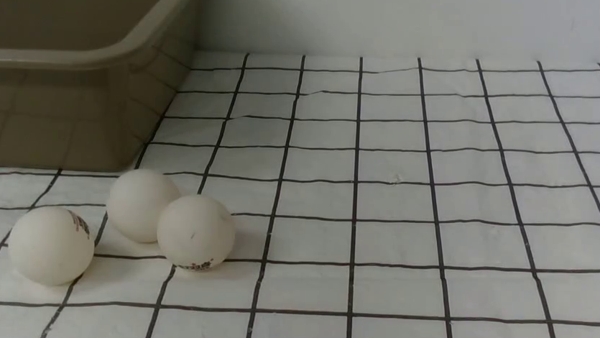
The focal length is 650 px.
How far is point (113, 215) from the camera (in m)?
0.35
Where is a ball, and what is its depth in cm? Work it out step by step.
Pixel: (51, 245)
Edge pixels: (33, 280), (68, 210)
Size in pixels = sqrt((68 - 33)**2 + (280 - 210)**2) = 78 px
Physical size ~ 3.9 cm
Distance = focal length * physical size / size in pixels = 650 * 3.9 / 78 = 32.5 cm
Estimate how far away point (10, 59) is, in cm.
34.4
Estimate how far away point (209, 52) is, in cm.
56.8
